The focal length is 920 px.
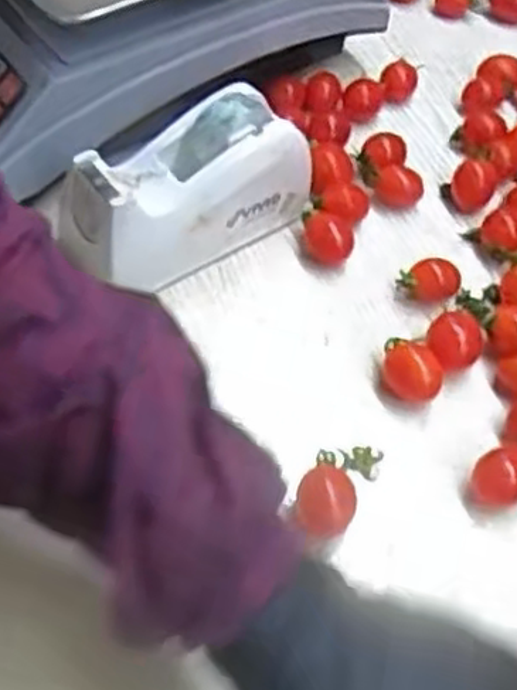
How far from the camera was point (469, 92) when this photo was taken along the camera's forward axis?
0.638 meters

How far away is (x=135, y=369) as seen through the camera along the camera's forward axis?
0.305 m

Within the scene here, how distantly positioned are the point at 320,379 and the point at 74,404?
21.5 cm

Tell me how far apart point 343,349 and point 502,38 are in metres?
0.344

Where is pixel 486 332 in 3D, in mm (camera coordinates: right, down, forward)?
(122, -7, 505)

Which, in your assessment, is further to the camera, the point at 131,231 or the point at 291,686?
the point at 131,231

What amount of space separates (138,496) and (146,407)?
2.9 cm

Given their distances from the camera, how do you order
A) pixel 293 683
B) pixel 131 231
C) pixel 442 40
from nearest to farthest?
pixel 293 683, pixel 131 231, pixel 442 40

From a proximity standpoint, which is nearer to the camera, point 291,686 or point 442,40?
point 291,686

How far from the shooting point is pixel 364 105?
619mm

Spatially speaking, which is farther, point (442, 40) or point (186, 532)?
point (442, 40)

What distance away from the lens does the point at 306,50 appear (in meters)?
0.596

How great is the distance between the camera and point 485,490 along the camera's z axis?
0.454 meters

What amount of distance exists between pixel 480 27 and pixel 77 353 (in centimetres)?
53.6

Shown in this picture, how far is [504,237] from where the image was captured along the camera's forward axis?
558 millimetres

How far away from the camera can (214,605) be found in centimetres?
28.9

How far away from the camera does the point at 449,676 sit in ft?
0.941

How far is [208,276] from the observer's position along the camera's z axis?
1.754ft

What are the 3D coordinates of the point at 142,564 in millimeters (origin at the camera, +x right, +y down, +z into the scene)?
(-37, 69, 293)

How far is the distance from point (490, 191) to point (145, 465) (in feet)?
1.187

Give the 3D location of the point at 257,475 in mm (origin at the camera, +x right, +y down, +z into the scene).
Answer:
(-1, 44, 318)

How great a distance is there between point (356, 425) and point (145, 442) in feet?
0.644

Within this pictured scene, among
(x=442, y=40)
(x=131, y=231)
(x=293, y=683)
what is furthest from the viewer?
(x=442, y=40)
